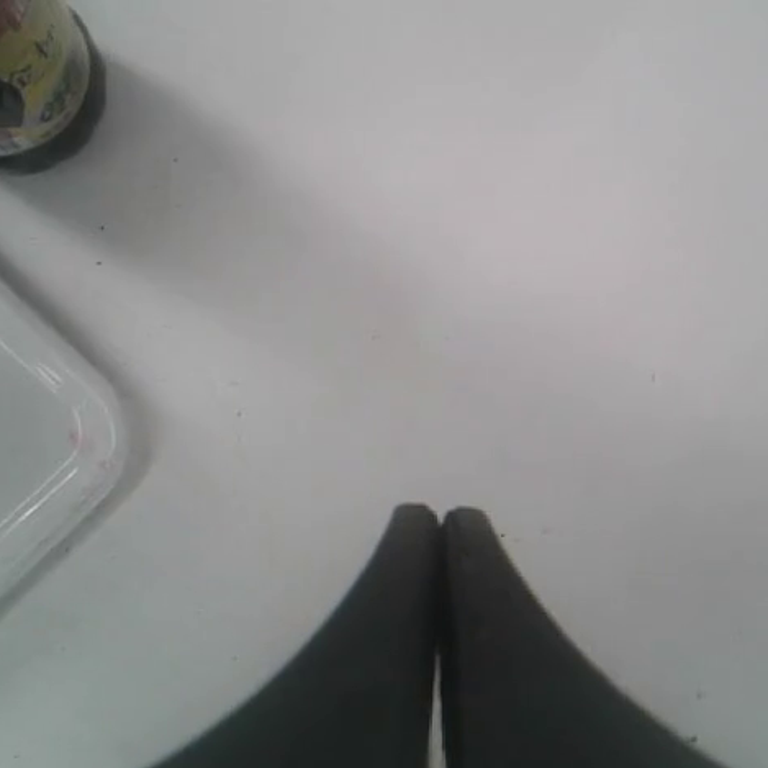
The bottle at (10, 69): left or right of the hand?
left
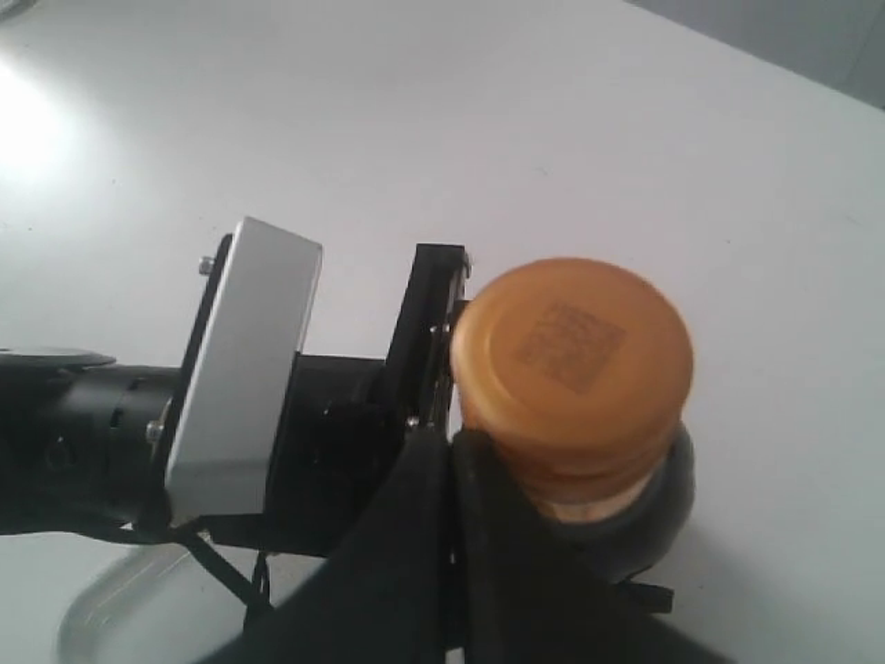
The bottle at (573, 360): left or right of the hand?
right
